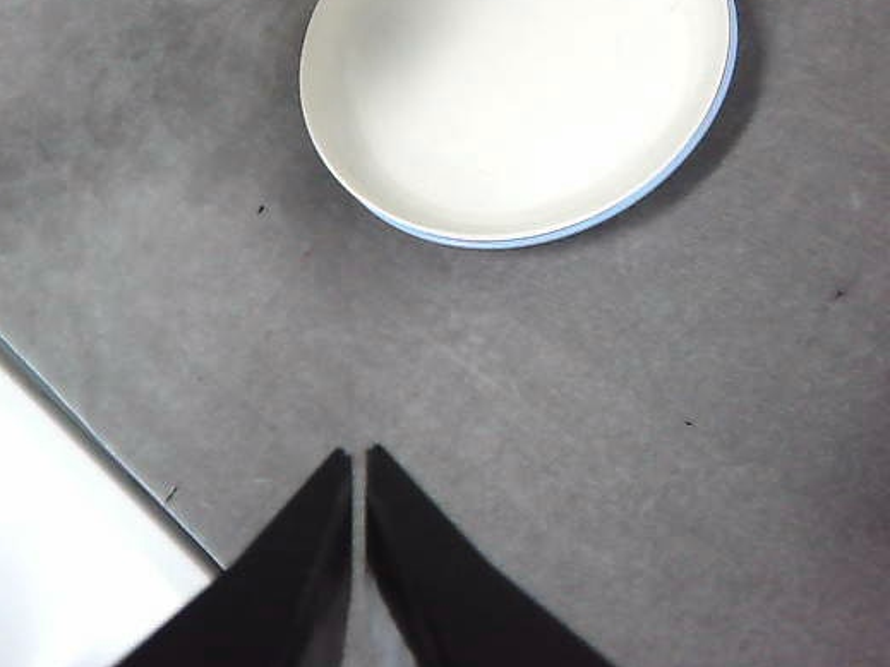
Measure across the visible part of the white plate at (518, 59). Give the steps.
Actual size ≈ 21.0 cm
Edges: (300, 62), (733, 62)
Size in the image = 733 - 300 = 433 px
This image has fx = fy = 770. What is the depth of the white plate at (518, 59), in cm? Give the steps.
Distance from the camera = focal length · actual size / size in the image = 770 · 21.0 / 433 = 37.3 cm
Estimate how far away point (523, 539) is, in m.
0.32
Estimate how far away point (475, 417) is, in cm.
34.8
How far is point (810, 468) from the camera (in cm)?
29.5
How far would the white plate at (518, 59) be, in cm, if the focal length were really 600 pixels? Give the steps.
Distance from the camera = focal length · actual size / size in the image = 600 · 21.0 / 433 = 29.1 cm
